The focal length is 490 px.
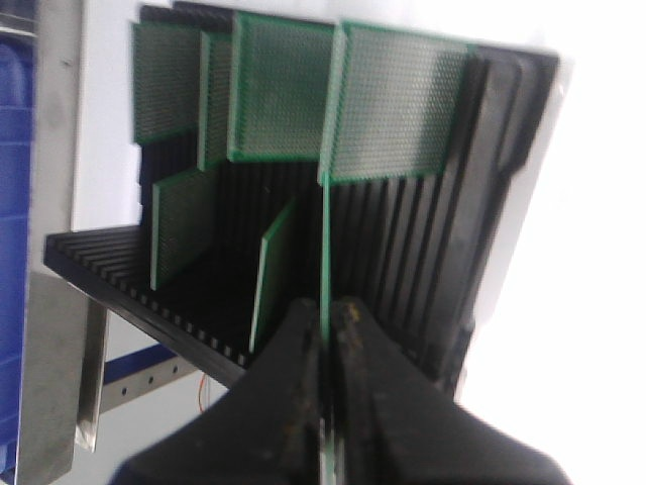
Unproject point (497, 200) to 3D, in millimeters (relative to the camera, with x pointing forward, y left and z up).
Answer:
(235, -82, 9)

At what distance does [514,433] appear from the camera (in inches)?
10.47

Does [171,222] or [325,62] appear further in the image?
[171,222]

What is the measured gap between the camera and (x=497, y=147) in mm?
224

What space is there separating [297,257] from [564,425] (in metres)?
0.168

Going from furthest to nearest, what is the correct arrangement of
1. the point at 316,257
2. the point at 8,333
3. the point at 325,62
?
the point at 8,333, the point at 316,257, the point at 325,62

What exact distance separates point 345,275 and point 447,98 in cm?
11.6

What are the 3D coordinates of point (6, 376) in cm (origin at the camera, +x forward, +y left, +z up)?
(47.1, 30.0, -14.8)

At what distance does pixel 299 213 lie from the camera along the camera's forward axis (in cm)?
29.8

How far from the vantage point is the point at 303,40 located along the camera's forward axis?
22.0cm

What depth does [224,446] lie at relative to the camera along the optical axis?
2.39 inches

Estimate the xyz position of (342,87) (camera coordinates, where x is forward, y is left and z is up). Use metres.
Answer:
(0.184, -0.007, 0.049)

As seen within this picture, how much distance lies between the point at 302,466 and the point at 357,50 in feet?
0.495

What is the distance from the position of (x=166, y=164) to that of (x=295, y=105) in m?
0.161

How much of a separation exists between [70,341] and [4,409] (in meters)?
0.082

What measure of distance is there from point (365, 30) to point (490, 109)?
7.4 centimetres

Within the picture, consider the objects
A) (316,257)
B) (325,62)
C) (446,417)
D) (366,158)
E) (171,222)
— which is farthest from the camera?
(316,257)

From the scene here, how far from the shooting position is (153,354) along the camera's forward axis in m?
0.839

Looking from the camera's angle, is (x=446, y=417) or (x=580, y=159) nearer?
(x=446, y=417)

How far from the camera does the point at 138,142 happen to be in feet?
0.864

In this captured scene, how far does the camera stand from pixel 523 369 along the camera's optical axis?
0.853ft

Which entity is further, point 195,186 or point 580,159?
point 195,186

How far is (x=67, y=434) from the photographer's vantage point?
0.548 m
